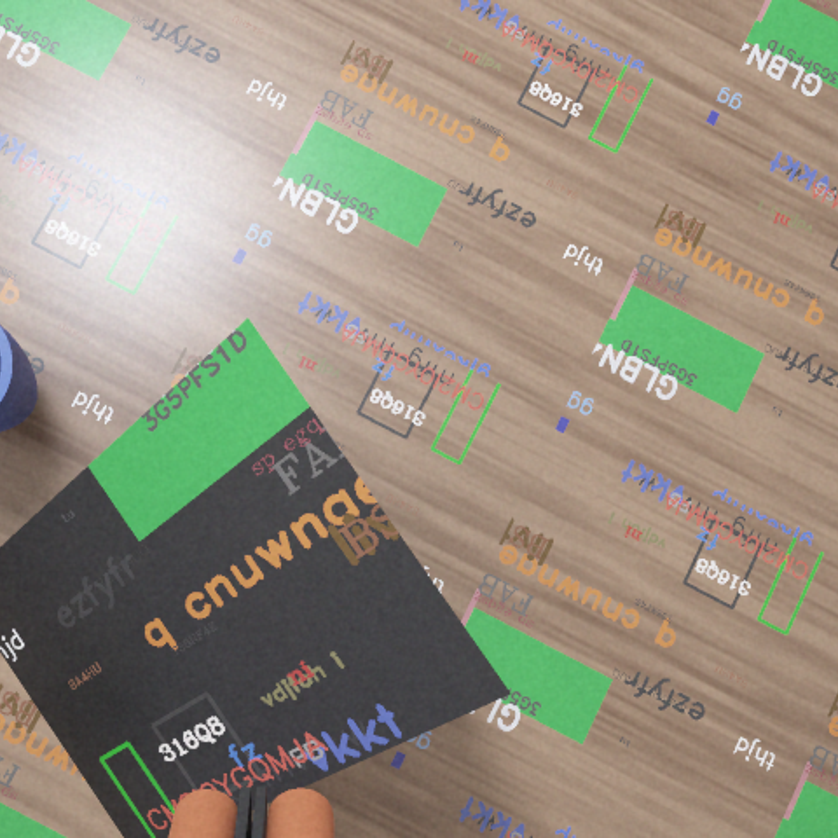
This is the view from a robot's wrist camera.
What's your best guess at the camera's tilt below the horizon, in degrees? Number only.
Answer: 80
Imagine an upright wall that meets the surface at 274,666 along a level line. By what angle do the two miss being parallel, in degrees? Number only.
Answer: 48
